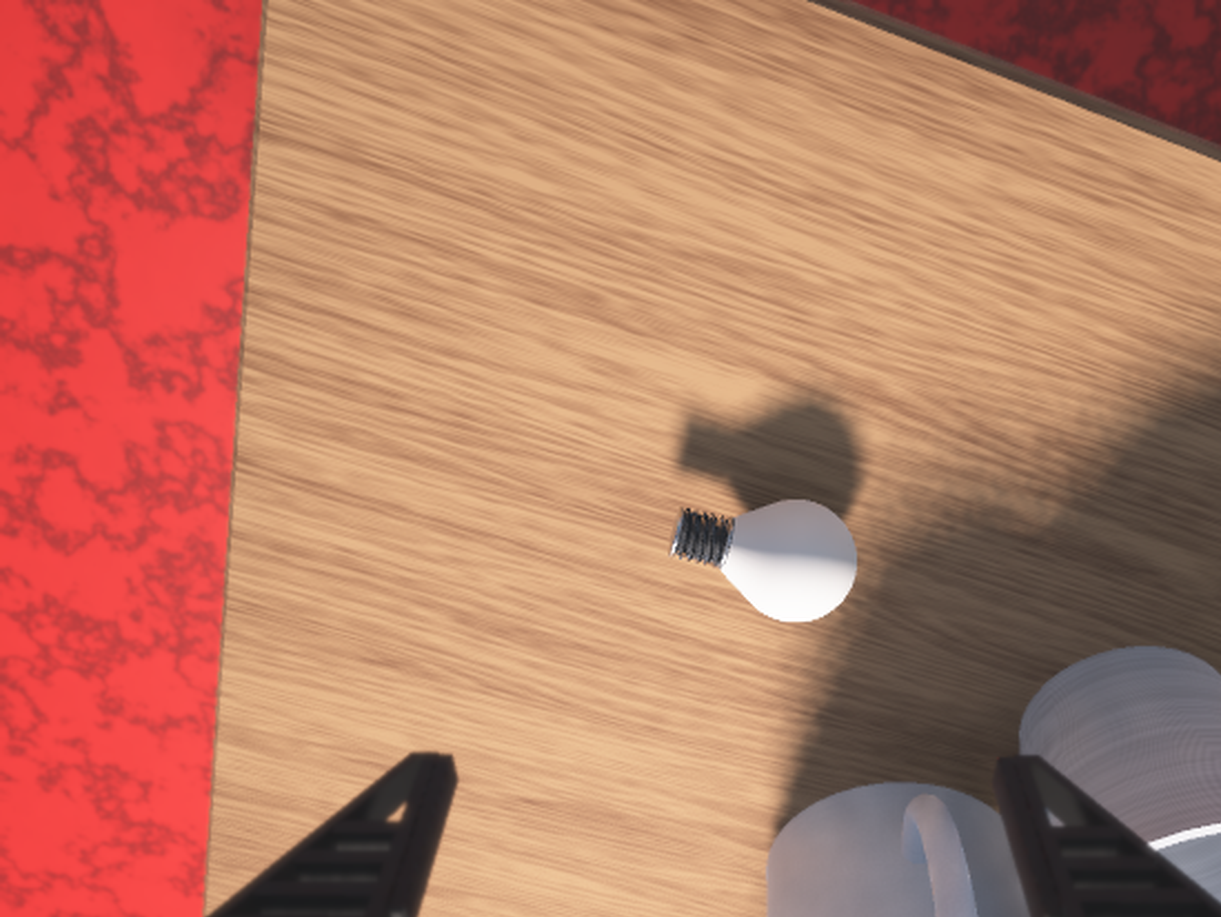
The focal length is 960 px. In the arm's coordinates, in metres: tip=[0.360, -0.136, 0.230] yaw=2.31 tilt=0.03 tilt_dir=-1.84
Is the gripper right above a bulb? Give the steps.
Bulb: pixel (775, 556)
Spot straight below the gripper: (735, 315)
Offset right in the image ≈ 0.011 m
Offset up in the image ≈ -0.050 m
Image right, in the arm's axes = (cos(yaw), sin(yaw)) = (cos(2.31), sin(2.31)) = (-0.674, 0.739)
Image up, in the arm's axes = (-sin(yaw), cos(yaw)) = (-0.739, -0.674)
Move = offset right × image right + offset up × image up = 0.011 × (-0.674, 0.739) + (-0.050) × (-0.739, -0.674) = (0.030, 0.042) m
New position = tip + move = (0.360, -0.136) + (0.030, 0.042) = (0.390, -0.094) m
Length of the move = √(0.030² + 0.042²) = 0.052 m
Lined up (within 0.02 m)? 0.052 ≥ 0.02, so no
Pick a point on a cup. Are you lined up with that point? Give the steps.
Cup: pixel (1219, 778)
Spot straight below the gripper: (735, 315)
Offset right in the image ≈ 0.115 m
Offset up in the image ≈ -0.090 m
Image right, in the arm's axes = (cos(yaw), sin(yaw)) = (cos(2.31), sin(2.31)) = (-0.674, 0.739)
Image up, in the arm's axes = (-sin(yaw), cos(yaw)) = (-0.739, -0.674)
Move = offset right × image right + offset up × image up = 0.115 × (-0.674, 0.739) + (-0.090) × (-0.739, -0.674) = (-0.011, 0.146) m
New position = tip + move = (0.360, -0.136) + (-0.011, 0.146) = (0.349, 0.010) m
Length of the move = √((-0.011)² + 0.146²) = 0.146 m
Lined up (within 0.02 m)? 0.146 ≥ 0.02, so no
